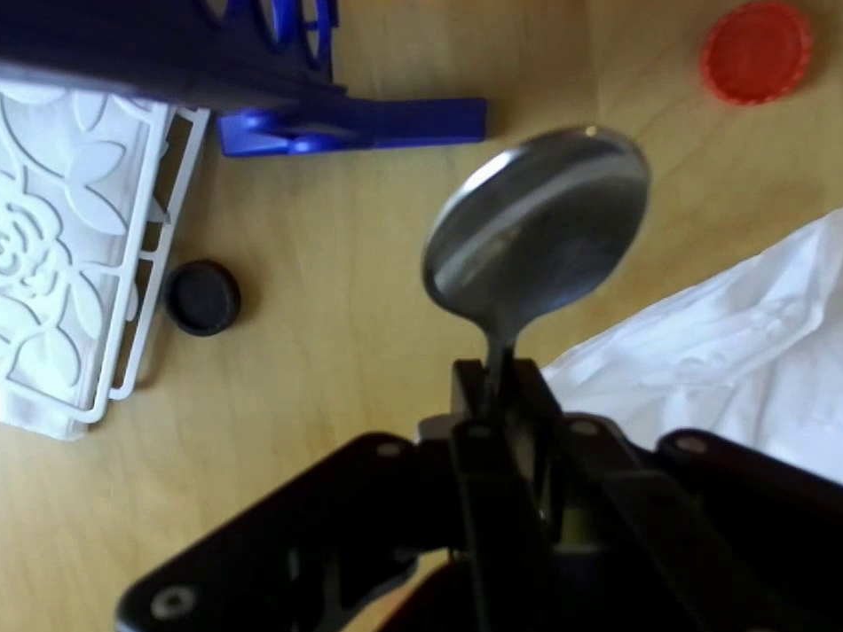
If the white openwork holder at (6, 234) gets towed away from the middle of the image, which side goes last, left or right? Right.
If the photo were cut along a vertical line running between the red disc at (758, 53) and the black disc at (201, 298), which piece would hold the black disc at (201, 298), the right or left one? Left.
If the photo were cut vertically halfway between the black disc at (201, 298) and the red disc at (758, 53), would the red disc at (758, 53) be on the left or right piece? Right.
